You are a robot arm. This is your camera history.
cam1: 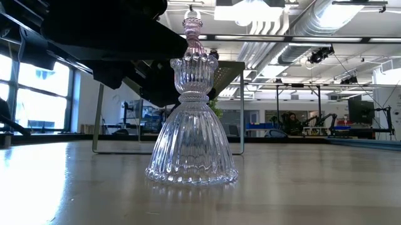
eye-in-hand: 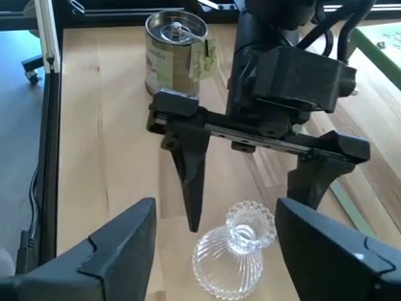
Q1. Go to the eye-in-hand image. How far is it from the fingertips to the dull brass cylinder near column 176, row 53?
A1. Approximately 295 mm

